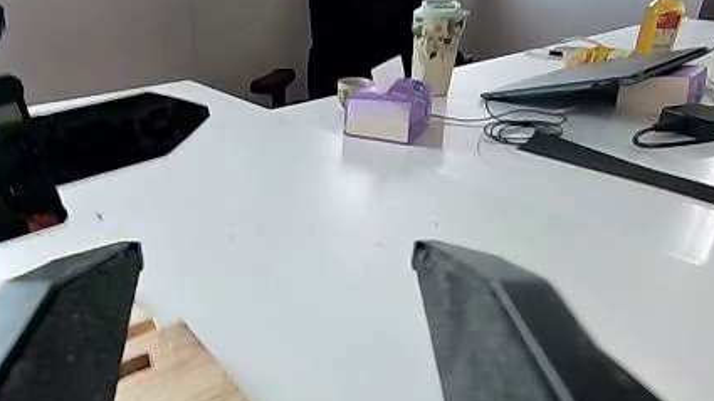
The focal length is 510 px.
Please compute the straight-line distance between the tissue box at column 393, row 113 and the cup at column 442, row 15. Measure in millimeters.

about 260 millimeters

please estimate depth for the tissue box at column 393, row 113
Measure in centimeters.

about 69.1 centimeters

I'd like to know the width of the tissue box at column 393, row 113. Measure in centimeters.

about 7.5 centimeters

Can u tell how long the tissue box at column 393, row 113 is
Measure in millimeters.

about 118 millimeters

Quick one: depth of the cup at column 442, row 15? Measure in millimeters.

about 833 millimeters

